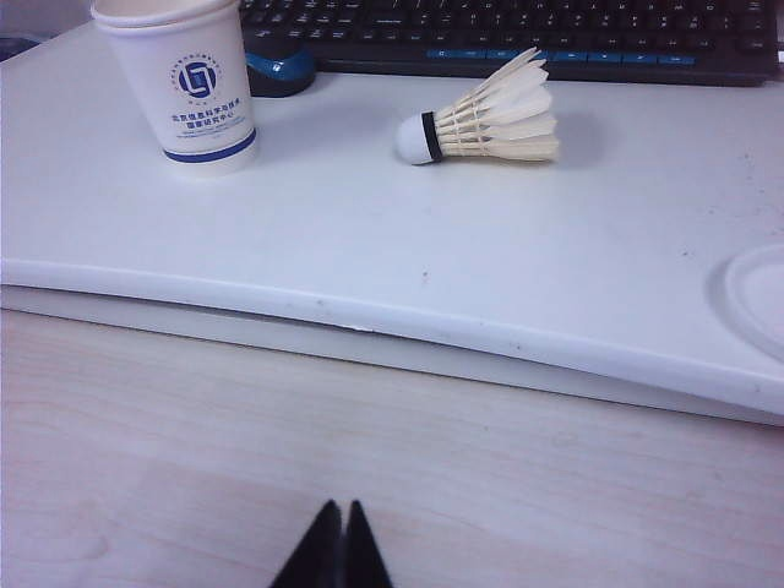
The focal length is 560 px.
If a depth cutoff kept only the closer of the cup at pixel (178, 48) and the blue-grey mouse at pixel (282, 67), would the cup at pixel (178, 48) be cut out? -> No
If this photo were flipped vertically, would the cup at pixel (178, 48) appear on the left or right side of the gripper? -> Left
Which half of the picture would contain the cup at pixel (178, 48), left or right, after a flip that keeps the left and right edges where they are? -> Left
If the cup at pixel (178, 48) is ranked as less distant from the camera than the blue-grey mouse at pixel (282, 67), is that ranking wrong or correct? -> Correct
